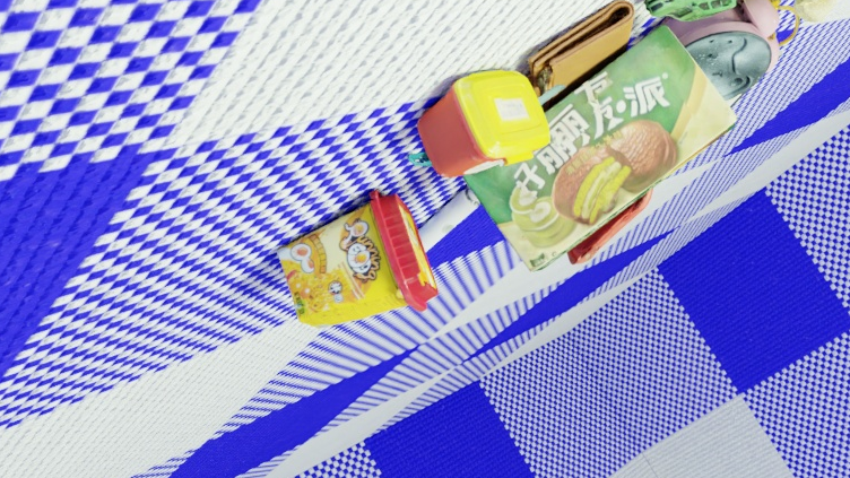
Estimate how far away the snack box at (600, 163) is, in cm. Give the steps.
Edge pixels: (498, 228), (703, 71)
Physical span ~ 24.0 cm
Span in pixels = sqrt((703 - 498)**2 + (228 - 71)**2) = 258 px
Focal length ~ 1040 px
Distance = focal length * physical span / span in pixels = 1040 * 24.0 / 258 = 96.7 cm
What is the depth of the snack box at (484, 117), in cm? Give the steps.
Edge pixels: (420, 137), (542, 106)
Physical span ~ 10.7 cm
Span in pixels = sqrt((542 - 420)**2 + (137 - 106)**2) = 126 px
Distance = focal length * physical span / span in pixels = 1040 * 10.7 / 126 = 88.3 cm
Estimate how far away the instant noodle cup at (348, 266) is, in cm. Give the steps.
Edge pixels: (287, 287), (422, 242)
Physical span ~ 13.7 cm
Span in pixels = sqrt((422 - 287)**2 + (287 - 242)**2) = 142 px
Distance = focal length * physical span / span in pixels = 1040 * 13.7 / 142 = 100.3 cm
